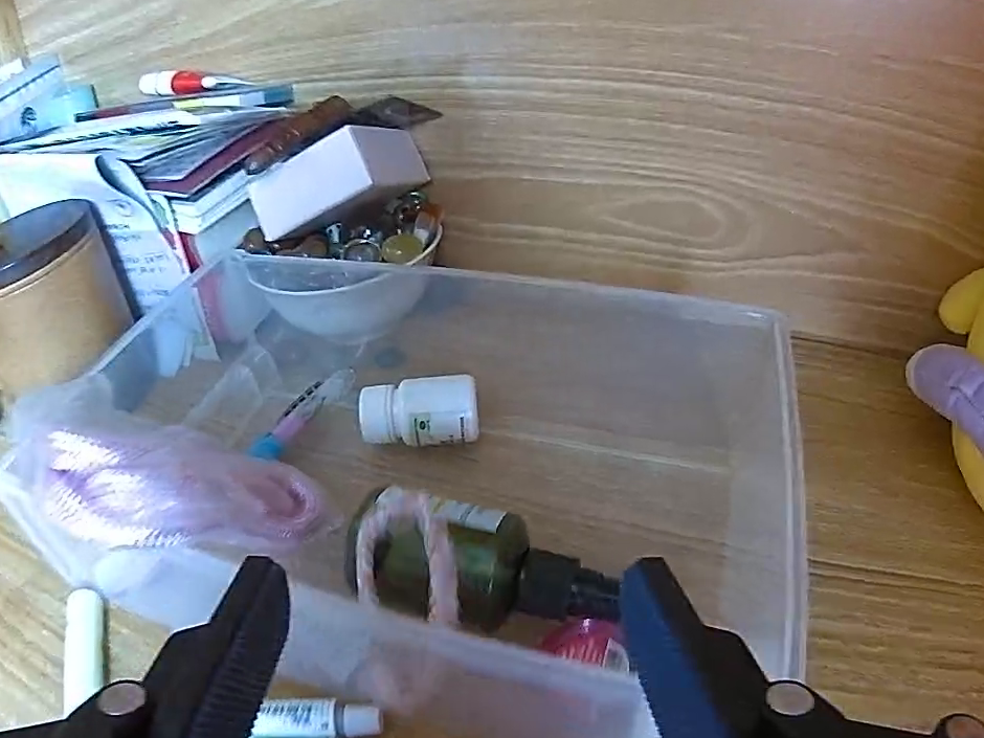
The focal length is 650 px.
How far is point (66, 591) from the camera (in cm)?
24.4
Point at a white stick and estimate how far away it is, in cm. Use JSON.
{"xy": [83, 648], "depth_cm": 21.9}
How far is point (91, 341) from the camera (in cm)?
29.4
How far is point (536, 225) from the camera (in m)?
0.35
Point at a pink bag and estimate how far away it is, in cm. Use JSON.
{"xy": [170, 486], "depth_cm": 15.5}
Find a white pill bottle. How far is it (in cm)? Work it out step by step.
Location: (418, 411)
Edge pixels: (356, 416), (477, 407)
Size in pixels = sqrt((477 - 356)^2 + (416 - 407)^2) = 121 px
True size ≈ 5.1 cm
Distance = focal length * true size / size in pixels = 650 * 5.1 / 121 = 27.4 cm
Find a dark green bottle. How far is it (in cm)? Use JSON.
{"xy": [452, 559], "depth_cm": 18.8}
